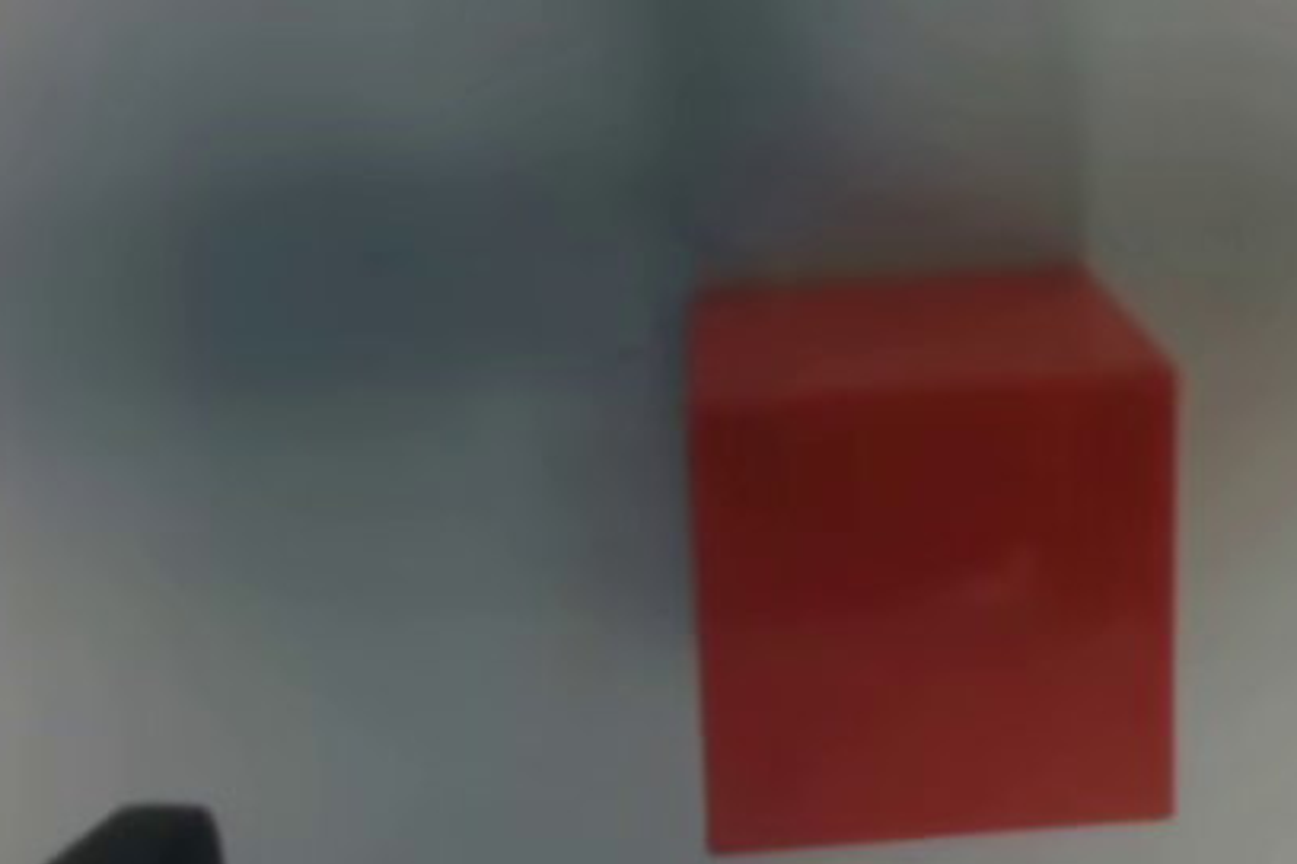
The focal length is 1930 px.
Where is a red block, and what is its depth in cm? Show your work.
Pixel: (932, 457)
Edges: (695, 570), (1170, 548)
Span in pixels = √((1170 − 695)² + (570 − 548)²) = 476 px
True span ≈ 3.8 cm
Distance = focal length × true span ÷ span in pixels = 1930 × 3.8 ÷ 476 = 15.4 cm
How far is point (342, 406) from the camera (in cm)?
19.0
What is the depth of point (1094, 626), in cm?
15.7
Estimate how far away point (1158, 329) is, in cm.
19.2
